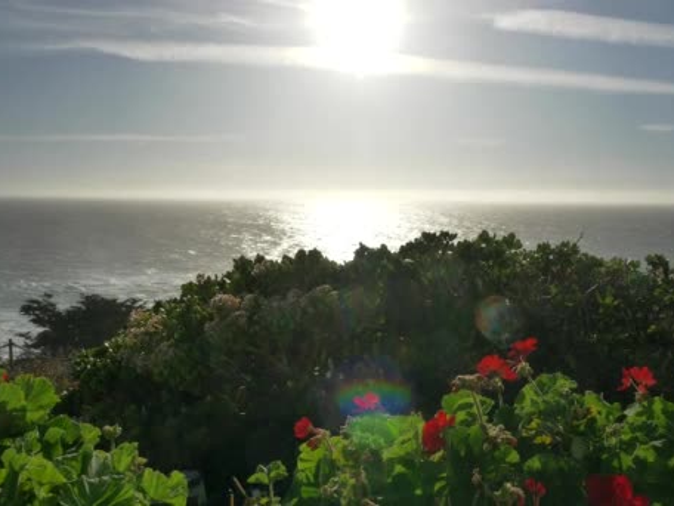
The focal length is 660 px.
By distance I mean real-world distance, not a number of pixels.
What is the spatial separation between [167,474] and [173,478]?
10.4 feet

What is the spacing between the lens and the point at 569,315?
6.54 metres

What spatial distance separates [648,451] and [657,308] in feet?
15.5

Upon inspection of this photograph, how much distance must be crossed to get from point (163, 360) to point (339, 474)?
11.9 ft

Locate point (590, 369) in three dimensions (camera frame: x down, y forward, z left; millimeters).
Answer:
(1090, 6088, -2379)

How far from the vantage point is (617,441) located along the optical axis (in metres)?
2.74

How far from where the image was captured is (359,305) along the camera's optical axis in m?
6.04

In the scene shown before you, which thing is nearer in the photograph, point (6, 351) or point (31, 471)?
point (31, 471)

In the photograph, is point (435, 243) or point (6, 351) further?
point (6, 351)

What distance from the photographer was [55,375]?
14.2 meters

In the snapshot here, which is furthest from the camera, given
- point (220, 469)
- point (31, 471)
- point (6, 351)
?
point (6, 351)

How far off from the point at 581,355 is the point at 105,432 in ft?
15.2

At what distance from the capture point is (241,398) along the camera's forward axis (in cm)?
583

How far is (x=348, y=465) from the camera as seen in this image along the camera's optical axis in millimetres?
2584

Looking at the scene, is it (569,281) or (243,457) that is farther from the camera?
(569,281)

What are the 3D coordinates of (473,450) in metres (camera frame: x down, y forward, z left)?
(0.75, 2.47, -0.52)

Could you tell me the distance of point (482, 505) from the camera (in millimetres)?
2373

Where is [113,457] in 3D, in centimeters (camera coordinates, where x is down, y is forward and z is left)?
(78, 254, 85)

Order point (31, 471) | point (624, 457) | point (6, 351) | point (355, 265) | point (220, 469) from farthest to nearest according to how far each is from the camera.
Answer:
point (6, 351), point (355, 265), point (220, 469), point (624, 457), point (31, 471)

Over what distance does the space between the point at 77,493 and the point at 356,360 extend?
3.97 metres

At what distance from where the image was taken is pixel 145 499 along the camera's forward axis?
2326 mm

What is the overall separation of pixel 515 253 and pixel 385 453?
202 inches

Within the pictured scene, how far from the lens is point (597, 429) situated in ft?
9.20
